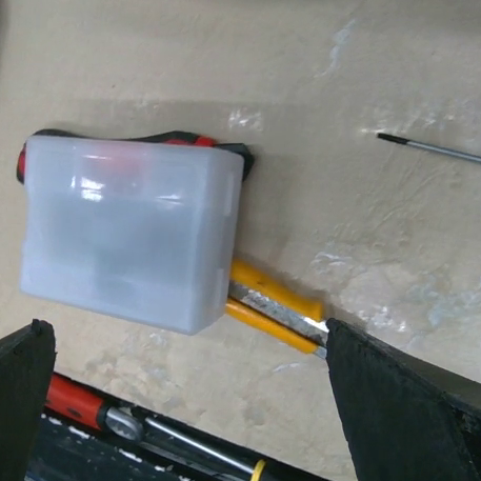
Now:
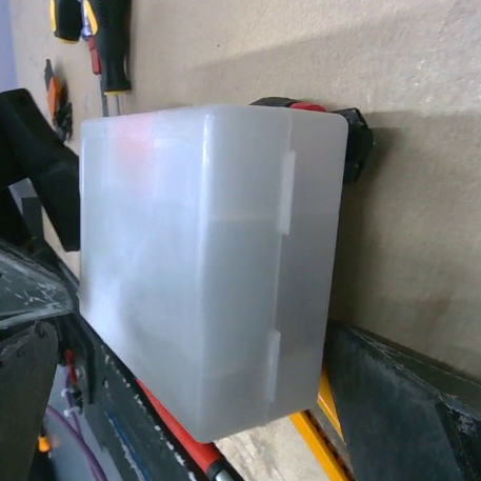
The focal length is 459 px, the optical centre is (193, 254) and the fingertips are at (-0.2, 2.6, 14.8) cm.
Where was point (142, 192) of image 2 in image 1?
[127, 193]
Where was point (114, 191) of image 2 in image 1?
[87, 192]
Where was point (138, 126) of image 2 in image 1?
[124, 152]
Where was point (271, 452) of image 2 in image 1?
[163, 370]
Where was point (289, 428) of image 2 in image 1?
[182, 345]
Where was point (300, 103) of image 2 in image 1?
[202, 137]
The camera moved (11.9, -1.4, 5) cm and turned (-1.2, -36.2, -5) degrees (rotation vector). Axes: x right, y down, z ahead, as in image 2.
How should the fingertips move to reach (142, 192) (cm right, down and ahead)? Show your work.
Match in image 1: (127, 193)
Lens distortion: small
Corrected for the turn = (127, 193) rotated by (1.2, 36.2, 5) degrees = (444, 183)
Shift in x = 444 - 142 = 302 px
Pixels from centre = 444 - 193 = 251 px
Depth = (focal length * move right - pixels from centre * move ahead) / shift = (459 * 11.9 - 251 * 5) / 302 = (5462.1 - 1255) / 302 = 4207.1 / 302 = 13.9 cm
Right of the camera = (x - centre x) * depth / focal length = (142 - 193) * 13.9 / 459 = -1.5 cm
Down from the camera = (y - centre y) * depth / focal length = (192 - 254) * 13.9 / 459 = -1.9 cm
Offset = (right, down, depth) - fingertips = (-1.5, -1.9, 13.9) - (-0.2, 2.6, 14.8) = (-1.3, -4.5, -0.9) cm
Would the fingertips close on that exact spot? no
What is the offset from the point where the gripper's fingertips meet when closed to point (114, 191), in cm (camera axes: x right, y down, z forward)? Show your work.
Match in image 1: (87, 192)
Lens distortion: small
Corrected for the turn = (87, 192) rotated by (1.2, 36.2, 5) degrees = (397, 182)
Shift in x = 397 - 114 = 283 px
Pixels from centre = 397 - 193 = 204 px
Depth = (focal length * move right - pixels from centre * move ahead) / shift = (459 * 11.9 - 204 * 5) / 283 = (5462.1 - 1020) / 283 = 4442.1 / 283 = 15.7 cm
Right of the camera = (x - centre x) * depth / focal length = (114 - 193) * 15.7 / 459 = -2.7 cm
Down from the camera = (y - centre y) * depth / focal length = (191 - 254) * 15.7 / 459 = -2.2 cm
Offset = (right, down, depth) - fingertips = (-2.7, -2.2, 15.7) - (-0.2, 2.6, 14.8) = (-2.5, -4.8, 0.9) cm
Would the fingertips close on that exact spot? no
